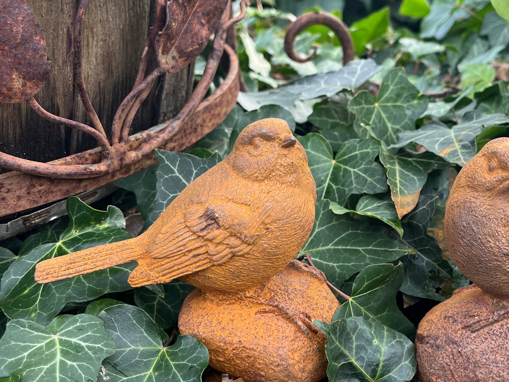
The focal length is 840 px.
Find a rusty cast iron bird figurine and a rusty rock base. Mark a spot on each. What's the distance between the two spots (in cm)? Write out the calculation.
Rusty cast iron bird figurine: at (219, 222), depth: about 34.5 cm
Rusty rock base: at (500, 362), depth: about 35.2 cm
Offset in the image plane: about 13.2 cm
Depth offset = 35.2 - 34.5 = 0.7 cm
Distance = sqrt(offset in the image plane^2 + depth offset^2) = sqrt(13.2^2 + 0.7^2) = 13.2 cm
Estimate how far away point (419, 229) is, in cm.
44.4
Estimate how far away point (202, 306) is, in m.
0.37
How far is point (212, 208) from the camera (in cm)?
34.6
